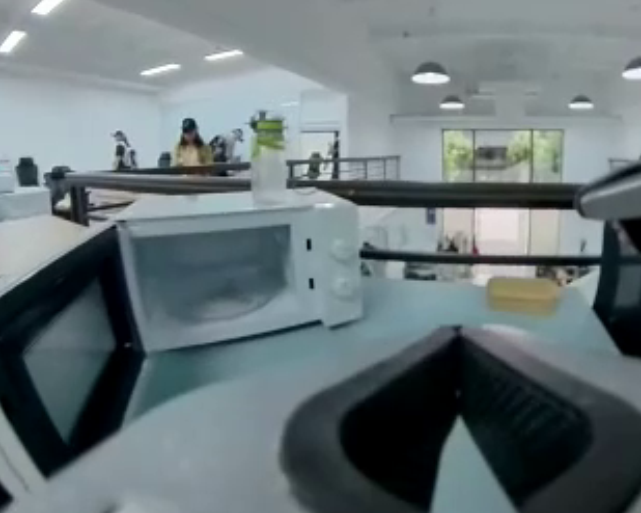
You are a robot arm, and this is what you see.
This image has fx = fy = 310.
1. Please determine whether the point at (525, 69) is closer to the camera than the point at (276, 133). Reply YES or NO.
NO
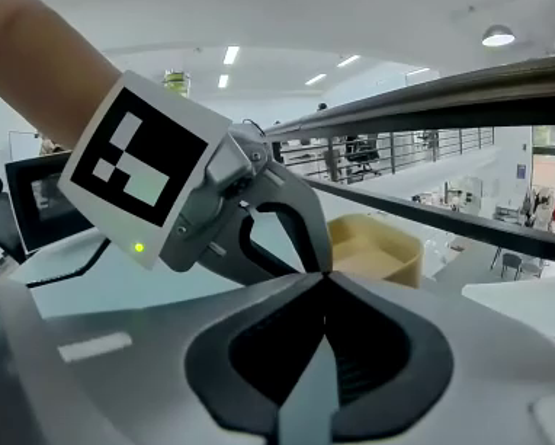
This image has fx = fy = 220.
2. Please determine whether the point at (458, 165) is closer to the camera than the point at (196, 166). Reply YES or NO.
NO
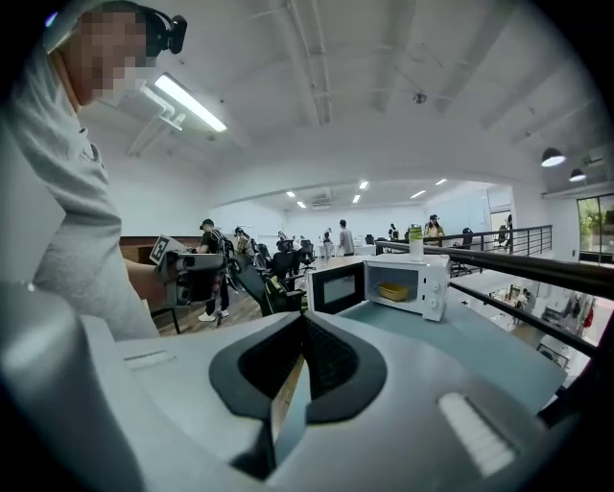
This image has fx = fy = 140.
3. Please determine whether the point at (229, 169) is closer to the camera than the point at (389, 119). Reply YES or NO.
NO
